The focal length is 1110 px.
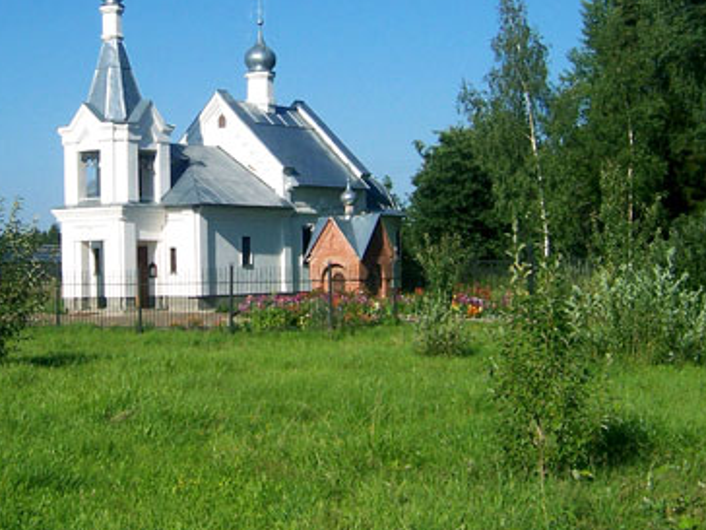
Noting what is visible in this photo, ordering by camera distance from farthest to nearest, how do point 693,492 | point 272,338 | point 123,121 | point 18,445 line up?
point 123,121, point 272,338, point 18,445, point 693,492

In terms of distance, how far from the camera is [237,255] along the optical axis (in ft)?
125

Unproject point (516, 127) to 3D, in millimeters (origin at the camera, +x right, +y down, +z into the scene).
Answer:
(5486, -4681, 38261)

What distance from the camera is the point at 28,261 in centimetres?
1614

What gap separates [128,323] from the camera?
27.0 meters

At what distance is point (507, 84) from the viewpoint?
38.8 m

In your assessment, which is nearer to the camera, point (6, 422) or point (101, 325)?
point (6, 422)

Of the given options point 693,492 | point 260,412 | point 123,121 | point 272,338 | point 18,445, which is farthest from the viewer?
point 123,121

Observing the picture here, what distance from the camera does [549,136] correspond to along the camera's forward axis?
126 feet

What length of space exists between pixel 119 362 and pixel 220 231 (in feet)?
70.8

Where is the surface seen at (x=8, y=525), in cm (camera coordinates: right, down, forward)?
(-212, 160, 674)

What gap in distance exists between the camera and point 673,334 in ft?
50.7

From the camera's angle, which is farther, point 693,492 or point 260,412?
point 260,412

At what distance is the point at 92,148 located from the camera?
3588 cm

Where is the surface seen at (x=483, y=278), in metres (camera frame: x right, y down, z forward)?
(3.61, 0.36, 31.90)

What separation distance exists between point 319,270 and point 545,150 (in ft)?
27.9

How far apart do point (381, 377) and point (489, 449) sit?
5.36 m

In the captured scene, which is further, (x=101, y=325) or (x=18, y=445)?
(x=101, y=325)

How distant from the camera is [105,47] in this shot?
120 feet

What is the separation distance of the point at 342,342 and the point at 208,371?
253 inches

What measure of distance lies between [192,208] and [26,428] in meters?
26.8

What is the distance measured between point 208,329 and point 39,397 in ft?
42.1

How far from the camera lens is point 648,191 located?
1535 inches
